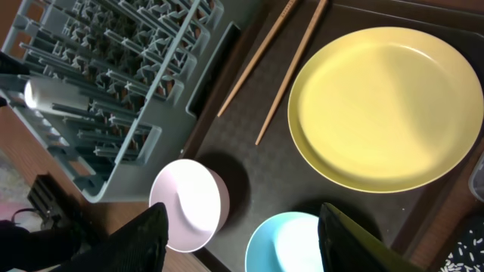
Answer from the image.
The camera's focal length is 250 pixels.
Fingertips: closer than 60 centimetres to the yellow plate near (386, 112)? yes
